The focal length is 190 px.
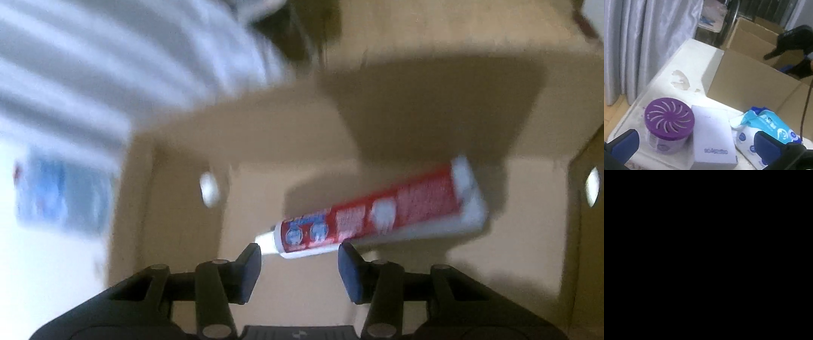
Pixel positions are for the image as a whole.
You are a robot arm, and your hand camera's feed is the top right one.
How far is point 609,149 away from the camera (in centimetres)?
8.8

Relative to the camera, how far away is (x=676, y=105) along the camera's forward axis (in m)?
0.240

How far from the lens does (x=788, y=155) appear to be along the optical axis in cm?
8.2

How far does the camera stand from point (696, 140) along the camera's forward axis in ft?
0.722

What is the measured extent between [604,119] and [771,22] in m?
1.840

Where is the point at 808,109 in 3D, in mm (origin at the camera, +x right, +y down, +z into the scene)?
(177, 42, 302)

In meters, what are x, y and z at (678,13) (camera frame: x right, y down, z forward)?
(-0.121, -0.292, 0.726)

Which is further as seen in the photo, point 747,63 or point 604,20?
point 604,20

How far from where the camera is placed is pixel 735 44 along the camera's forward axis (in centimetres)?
48.6

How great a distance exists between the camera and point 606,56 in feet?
2.240

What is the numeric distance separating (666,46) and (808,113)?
2.091 feet

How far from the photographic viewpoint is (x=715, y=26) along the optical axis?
88.5 cm

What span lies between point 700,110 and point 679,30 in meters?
0.603

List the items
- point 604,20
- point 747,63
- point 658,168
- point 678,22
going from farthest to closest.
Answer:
point 678,22 → point 604,20 → point 747,63 → point 658,168

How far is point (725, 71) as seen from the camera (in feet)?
0.995

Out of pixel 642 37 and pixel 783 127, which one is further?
pixel 642 37

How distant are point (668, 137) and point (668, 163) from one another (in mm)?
46

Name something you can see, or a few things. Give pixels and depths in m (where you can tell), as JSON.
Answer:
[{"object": "white box", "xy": [712, 138], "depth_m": 0.230}, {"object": "cable", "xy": [807, 100]}, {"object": "white table", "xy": [686, 64], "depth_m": 0.402}, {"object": "open cardboard box", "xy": [758, 83], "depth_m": 0.302}, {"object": "purple round air freshener", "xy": [668, 123], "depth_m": 0.215}, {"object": "blue-white wipes pack", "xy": [767, 130]}]
